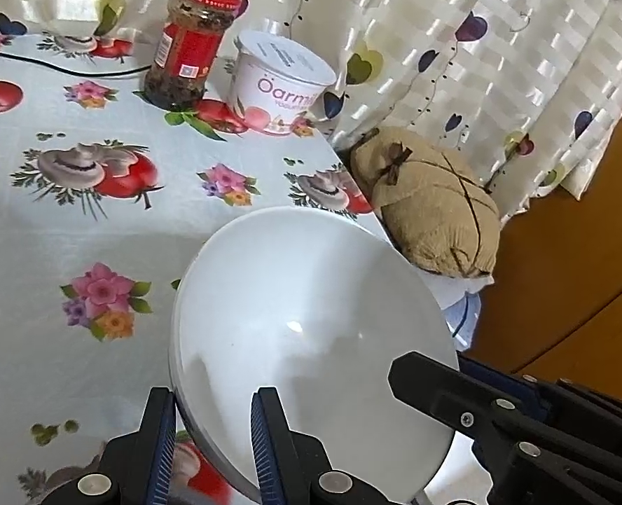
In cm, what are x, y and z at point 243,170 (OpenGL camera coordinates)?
(-6.2, 7.7, -39.8)

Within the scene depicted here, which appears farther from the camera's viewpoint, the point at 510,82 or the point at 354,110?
the point at 510,82

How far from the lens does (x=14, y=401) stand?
174mm

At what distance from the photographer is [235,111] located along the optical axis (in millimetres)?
453

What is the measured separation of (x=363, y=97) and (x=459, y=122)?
29.6cm

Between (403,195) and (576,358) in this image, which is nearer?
(403,195)

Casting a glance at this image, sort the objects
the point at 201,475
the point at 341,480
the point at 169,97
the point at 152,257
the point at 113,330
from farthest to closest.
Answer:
the point at 169,97 > the point at 152,257 > the point at 113,330 > the point at 201,475 > the point at 341,480

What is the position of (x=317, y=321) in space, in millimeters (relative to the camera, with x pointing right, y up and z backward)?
(3, -29, -183)

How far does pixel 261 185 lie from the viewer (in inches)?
15.53

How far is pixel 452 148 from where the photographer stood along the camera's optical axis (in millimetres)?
887

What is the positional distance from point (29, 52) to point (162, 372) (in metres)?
0.409

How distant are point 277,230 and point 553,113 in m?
0.816

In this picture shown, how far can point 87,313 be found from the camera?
22.9cm

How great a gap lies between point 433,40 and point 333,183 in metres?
0.311

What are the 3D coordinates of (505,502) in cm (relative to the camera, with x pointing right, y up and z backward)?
(5.2, -5.8, -8.6)

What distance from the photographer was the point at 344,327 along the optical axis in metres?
0.184

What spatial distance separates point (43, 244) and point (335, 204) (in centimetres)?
27.8

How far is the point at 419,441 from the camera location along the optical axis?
0.493 feet

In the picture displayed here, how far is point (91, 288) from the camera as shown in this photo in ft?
0.791

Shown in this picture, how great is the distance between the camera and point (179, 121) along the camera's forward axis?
0.406m

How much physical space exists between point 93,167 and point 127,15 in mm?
248

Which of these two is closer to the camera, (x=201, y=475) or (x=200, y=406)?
(x=200, y=406)

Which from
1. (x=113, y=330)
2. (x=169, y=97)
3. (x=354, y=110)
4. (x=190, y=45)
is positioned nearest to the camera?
(x=113, y=330)
